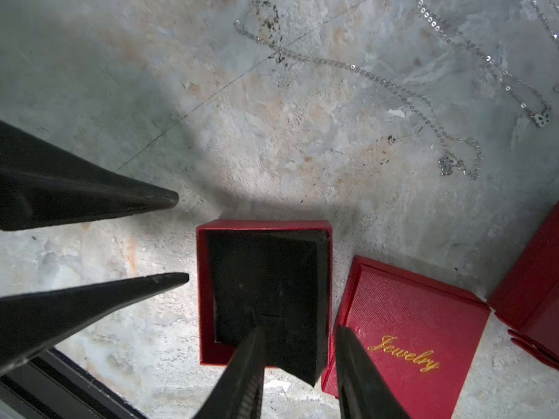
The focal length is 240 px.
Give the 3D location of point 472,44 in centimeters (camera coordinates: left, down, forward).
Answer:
(-12.6, -10.1, 14.4)

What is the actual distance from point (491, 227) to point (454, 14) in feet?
0.439

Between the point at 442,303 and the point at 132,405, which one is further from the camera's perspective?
the point at 132,405

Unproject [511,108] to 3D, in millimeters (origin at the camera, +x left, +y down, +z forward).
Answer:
(-154, -62, 144)

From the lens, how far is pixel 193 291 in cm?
18.0

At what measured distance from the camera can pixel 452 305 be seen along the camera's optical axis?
5.51 inches

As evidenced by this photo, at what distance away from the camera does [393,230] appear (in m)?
0.160

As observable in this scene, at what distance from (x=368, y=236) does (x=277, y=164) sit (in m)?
0.079

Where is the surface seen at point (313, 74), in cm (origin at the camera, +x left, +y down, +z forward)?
(-2.4, -8.5, 15.7)

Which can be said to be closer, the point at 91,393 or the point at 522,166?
the point at 522,166

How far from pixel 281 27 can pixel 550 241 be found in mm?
208

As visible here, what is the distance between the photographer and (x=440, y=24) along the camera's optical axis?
14.6 cm

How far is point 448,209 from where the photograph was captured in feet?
0.506

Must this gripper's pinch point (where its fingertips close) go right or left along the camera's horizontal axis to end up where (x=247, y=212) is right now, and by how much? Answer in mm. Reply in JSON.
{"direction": "left", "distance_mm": 29}

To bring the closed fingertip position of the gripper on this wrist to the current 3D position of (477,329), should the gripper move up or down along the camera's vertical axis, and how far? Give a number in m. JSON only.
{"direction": "down", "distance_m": 0.021}

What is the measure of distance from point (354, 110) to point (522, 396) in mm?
226

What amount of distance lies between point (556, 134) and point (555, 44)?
5.4 centimetres

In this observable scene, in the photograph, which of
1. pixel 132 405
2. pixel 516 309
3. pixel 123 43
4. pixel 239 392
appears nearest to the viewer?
pixel 239 392

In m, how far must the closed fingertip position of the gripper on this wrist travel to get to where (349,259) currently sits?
0.083

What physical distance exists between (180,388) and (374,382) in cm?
17.8

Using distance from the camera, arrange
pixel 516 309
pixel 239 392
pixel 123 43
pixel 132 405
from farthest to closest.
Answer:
pixel 132 405, pixel 123 43, pixel 516 309, pixel 239 392

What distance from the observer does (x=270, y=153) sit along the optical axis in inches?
6.49

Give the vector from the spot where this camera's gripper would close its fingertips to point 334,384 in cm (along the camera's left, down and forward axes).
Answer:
(-2.9, 5.9, 6.0)

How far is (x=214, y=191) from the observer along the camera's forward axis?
0.564 feet

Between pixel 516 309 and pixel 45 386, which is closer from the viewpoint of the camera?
pixel 516 309

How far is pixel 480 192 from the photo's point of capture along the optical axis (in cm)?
15.1

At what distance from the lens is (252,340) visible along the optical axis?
84 millimetres
